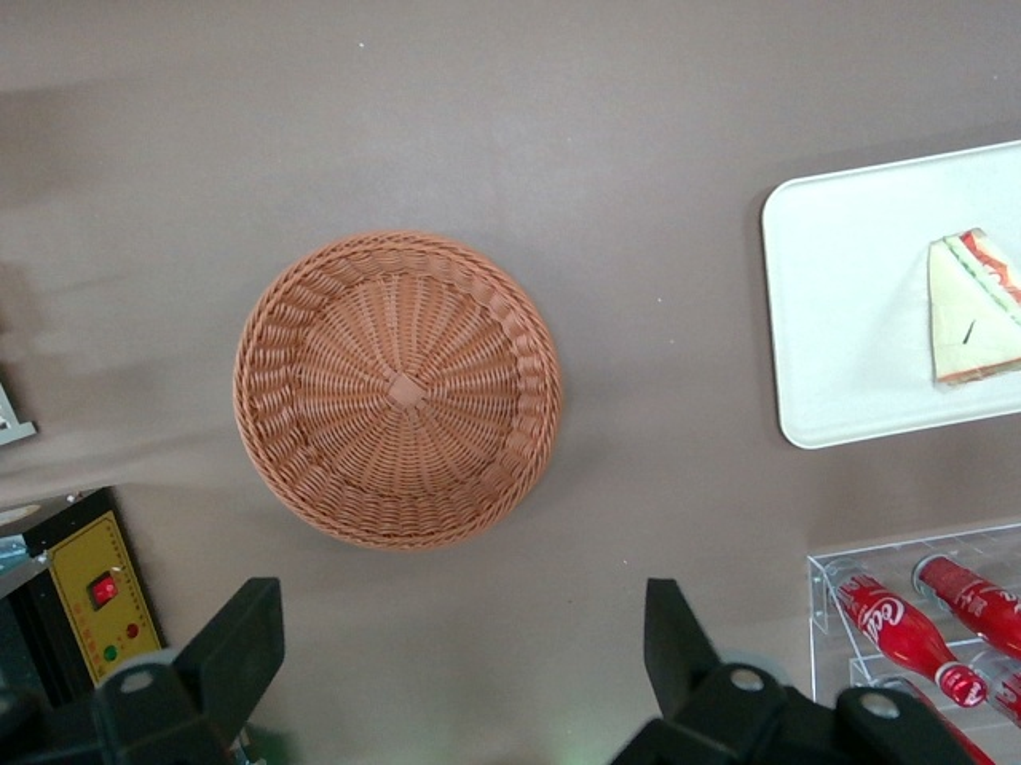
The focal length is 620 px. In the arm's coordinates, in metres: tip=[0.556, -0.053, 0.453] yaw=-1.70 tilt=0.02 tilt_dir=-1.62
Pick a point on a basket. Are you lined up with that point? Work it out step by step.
Basket: pixel (399, 370)
Going straight down, the gripper lands at: (490, 371)
Offset right in the picture ≈ -0.087 m
Offset up in the picture ≈ 0.002 m
Picture right, in the arm's axes = (cos(yaw), sin(yaw)) = (cos(-1.70), sin(-1.70)) = (-0.129, -0.992)
Picture up, in the arm's axes = (-sin(yaw), cos(yaw)) = (0.992, -0.129)
Move = offset right * picture right + offset up * picture up = -0.087 * (-0.129, -0.992) + 0.002 * (0.992, -0.129) = (0.013, 0.086) m
Goal = tip + move = (0.556, -0.053) + (0.013, 0.086) = (0.569, 0.033) m
Distance to move = sqrt(0.013^2 + 0.086^2) = 0.087 m
Lined up (within 0.02 m)? 0.087 >= 0.02, so no
